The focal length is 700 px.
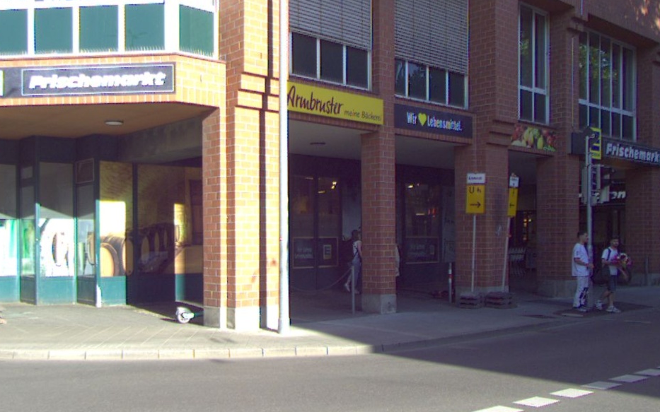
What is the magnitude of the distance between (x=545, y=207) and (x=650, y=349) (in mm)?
9628

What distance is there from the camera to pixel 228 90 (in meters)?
11.7

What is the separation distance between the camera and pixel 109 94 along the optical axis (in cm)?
1101

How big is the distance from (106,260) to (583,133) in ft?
38.9

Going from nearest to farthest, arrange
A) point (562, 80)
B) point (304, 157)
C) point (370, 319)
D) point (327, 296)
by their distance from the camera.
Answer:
1. point (370, 319)
2. point (327, 296)
3. point (304, 157)
4. point (562, 80)

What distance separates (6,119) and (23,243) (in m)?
3.44

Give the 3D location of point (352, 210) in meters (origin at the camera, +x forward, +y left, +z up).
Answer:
(19.97, -0.58, -0.15)

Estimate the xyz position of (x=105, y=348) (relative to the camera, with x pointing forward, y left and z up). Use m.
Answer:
(9.25, 3.07, -1.89)

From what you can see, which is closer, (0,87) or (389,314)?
(0,87)

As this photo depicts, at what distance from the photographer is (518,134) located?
730 inches

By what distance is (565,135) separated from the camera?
20042mm

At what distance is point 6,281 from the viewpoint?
14438 millimetres

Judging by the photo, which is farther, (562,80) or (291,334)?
(562,80)

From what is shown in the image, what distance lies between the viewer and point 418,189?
100 ft

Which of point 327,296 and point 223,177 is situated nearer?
point 223,177

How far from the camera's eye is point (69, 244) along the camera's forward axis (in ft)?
48.0

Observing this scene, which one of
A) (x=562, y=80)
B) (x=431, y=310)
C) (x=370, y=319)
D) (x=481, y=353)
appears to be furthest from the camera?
(x=562, y=80)

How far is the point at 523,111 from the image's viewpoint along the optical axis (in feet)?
63.0

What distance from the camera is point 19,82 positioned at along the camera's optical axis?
35.9 feet

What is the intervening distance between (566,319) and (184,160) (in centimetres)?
866

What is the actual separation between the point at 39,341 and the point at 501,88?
11864 millimetres

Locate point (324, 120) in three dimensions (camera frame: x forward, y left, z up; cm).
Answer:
(1375, 15, 158)

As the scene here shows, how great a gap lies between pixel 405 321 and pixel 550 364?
382 centimetres
